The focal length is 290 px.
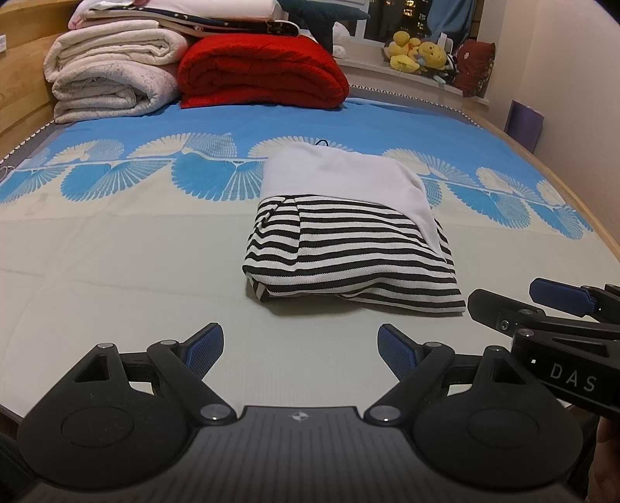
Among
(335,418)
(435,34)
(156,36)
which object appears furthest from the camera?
(435,34)

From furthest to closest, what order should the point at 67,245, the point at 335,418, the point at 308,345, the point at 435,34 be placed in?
the point at 435,34
the point at 67,245
the point at 308,345
the point at 335,418

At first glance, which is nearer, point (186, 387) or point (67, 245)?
point (186, 387)

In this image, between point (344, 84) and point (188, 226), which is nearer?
point (188, 226)

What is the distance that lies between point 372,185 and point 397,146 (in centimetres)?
43.8

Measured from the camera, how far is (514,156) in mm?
897

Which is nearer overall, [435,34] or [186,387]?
[186,387]

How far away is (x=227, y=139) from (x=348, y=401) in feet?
2.078

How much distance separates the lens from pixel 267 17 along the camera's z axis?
71.8 cm

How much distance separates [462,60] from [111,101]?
5.900 ft

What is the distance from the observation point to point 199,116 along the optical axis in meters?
0.775

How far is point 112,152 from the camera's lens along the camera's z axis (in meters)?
0.579

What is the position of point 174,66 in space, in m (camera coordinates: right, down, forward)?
(-0.447, -0.677, 0.775)

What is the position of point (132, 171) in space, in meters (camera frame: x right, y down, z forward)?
(-0.357, -0.182, 0.512)

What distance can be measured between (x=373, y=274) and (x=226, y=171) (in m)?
0.377

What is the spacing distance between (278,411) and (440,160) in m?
0.829

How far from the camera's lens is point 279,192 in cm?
36.5

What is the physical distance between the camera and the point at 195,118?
29.86 inches

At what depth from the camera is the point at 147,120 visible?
0.756 metres

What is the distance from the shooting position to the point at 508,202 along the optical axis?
0.600 metres

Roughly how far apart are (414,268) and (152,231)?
36.5cm

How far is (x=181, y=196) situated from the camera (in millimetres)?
458

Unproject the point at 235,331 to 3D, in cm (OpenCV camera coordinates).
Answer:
(-7.1, 7.7, 29.3)
